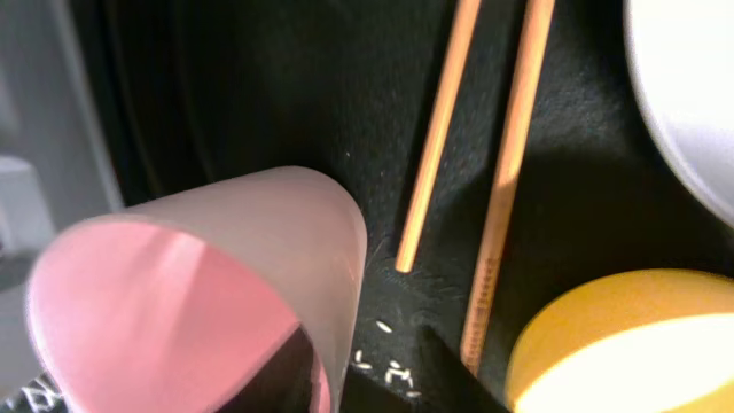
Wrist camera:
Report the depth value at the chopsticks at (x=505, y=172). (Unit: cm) 13.5
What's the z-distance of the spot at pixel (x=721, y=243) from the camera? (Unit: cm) 12.9
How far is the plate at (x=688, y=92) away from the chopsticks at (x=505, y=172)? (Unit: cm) 5.8
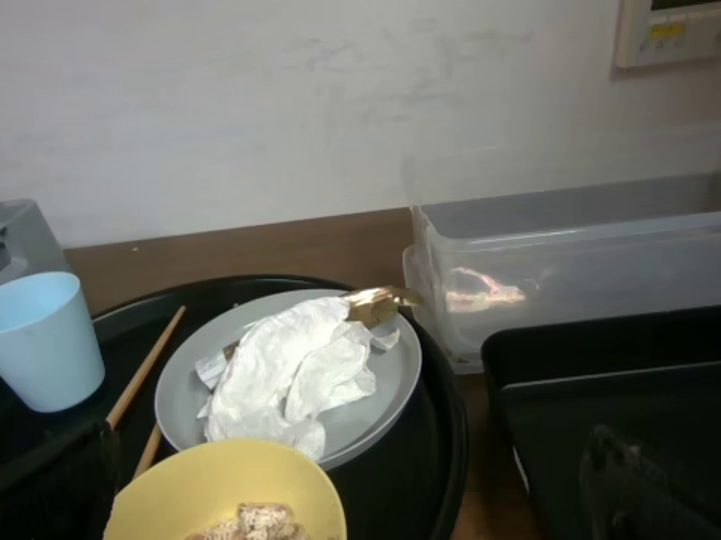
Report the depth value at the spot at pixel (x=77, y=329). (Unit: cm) 33.6
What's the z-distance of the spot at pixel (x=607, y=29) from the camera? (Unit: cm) 53.3
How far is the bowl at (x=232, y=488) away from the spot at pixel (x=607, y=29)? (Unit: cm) 57.8
